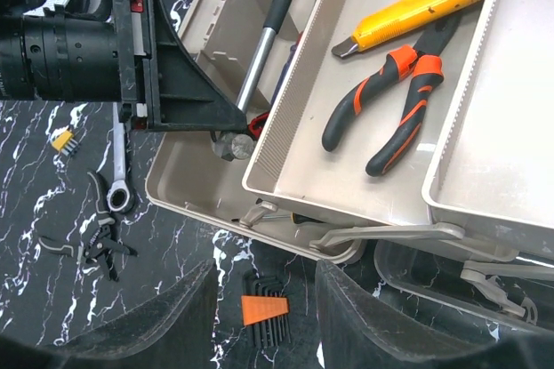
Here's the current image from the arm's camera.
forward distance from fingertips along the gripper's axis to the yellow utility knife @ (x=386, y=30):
0.207m
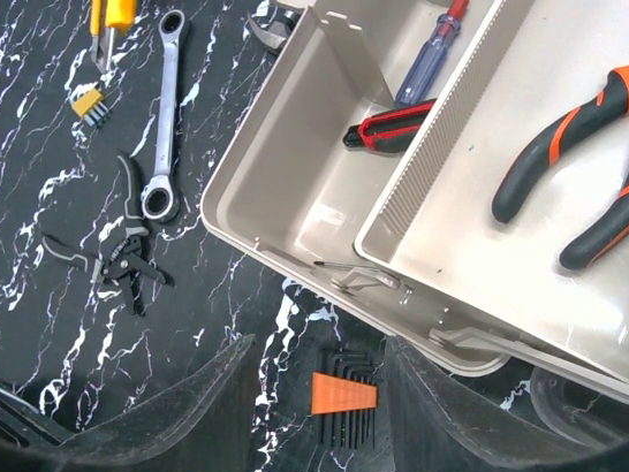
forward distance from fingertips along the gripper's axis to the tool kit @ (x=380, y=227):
0.084m
